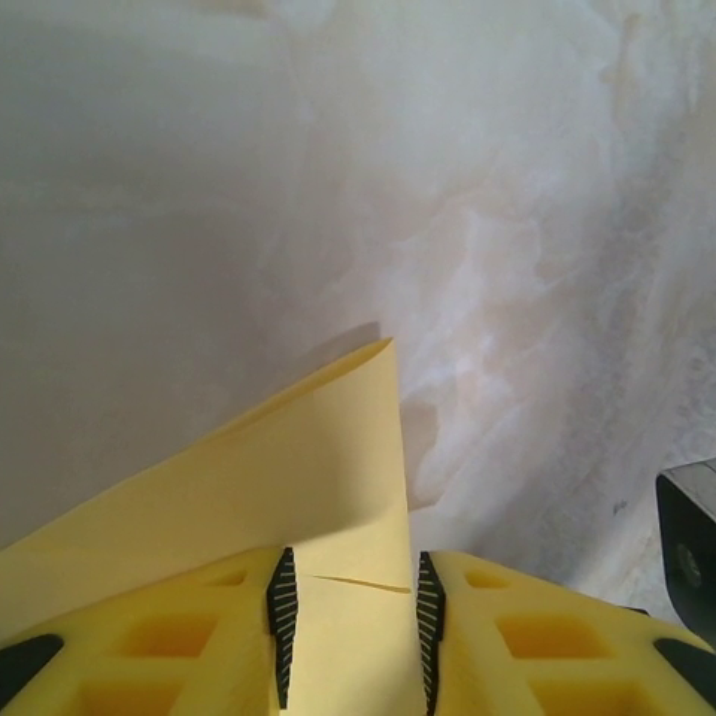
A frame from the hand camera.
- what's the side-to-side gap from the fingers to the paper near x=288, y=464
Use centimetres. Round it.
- About 1 centimetre left.
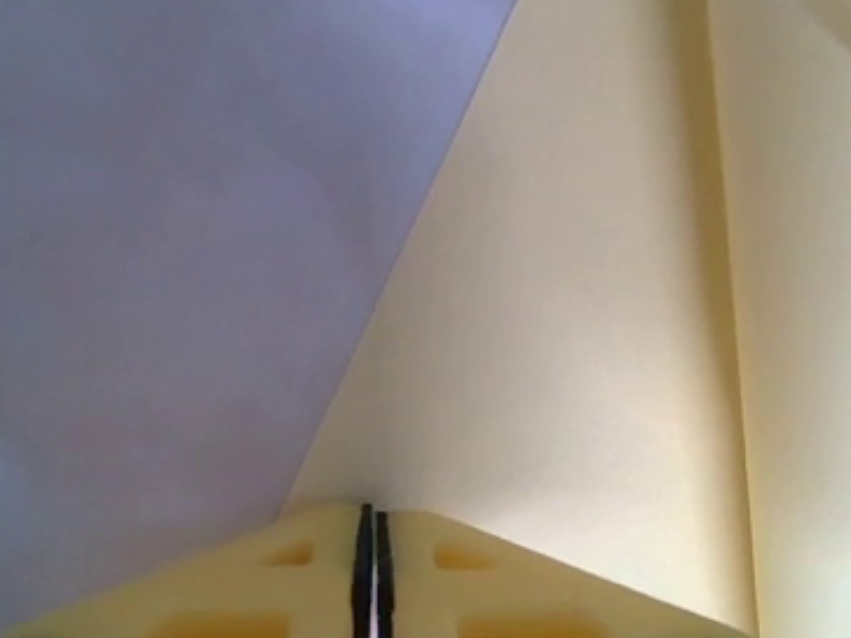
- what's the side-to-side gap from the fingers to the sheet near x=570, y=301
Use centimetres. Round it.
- About 2 centimetres right.
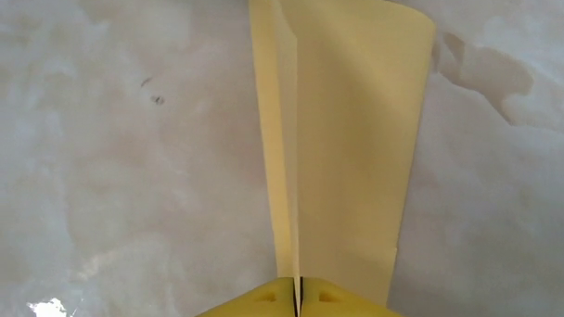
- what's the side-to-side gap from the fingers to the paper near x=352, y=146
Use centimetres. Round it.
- About 2 centimetres right.
